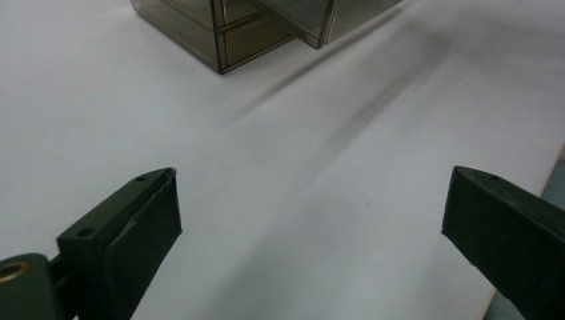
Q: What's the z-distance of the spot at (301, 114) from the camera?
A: 21.1 cm
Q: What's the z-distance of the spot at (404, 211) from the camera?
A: 16.9 cm
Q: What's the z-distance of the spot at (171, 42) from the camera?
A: 25.3 cm
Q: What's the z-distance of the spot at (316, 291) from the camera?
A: 14.0 cm
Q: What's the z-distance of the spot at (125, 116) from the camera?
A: 19.8 cm
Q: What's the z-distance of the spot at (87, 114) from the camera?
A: 19.7 cm
